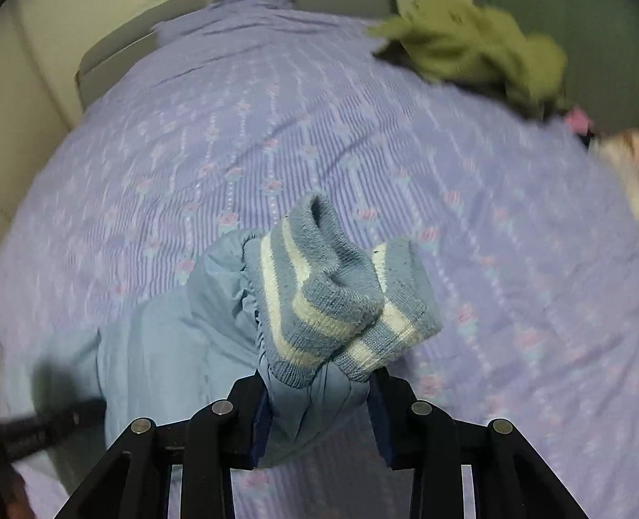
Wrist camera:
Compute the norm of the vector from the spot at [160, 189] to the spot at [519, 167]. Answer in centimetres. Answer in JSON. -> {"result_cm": 49.5}
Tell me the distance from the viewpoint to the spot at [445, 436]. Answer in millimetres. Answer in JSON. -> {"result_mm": 57}
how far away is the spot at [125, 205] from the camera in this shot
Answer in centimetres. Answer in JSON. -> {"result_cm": 32.8}
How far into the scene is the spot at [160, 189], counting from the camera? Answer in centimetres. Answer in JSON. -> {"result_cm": 33.3}
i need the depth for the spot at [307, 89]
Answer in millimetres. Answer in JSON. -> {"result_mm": 449}
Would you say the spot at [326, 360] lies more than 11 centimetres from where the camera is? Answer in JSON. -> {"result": false}
